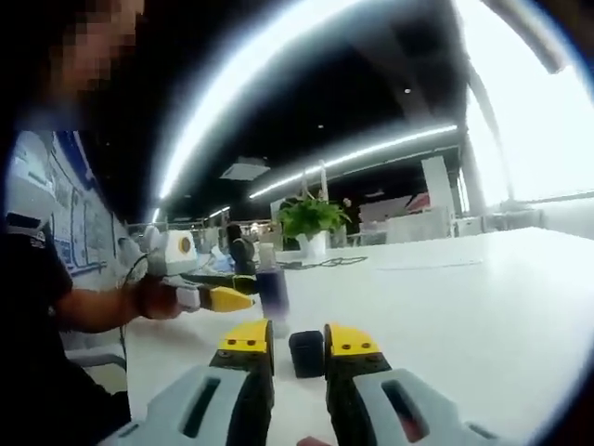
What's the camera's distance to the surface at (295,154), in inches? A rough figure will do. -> approximately 160 in
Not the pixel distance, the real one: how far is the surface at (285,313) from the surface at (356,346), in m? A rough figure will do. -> approximately 0.17 m
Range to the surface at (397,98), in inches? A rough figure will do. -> approximately 93 in
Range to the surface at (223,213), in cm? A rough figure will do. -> approximately 530 cm
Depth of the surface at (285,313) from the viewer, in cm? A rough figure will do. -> approximately 23 cm
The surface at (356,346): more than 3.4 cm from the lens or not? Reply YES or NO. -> YES
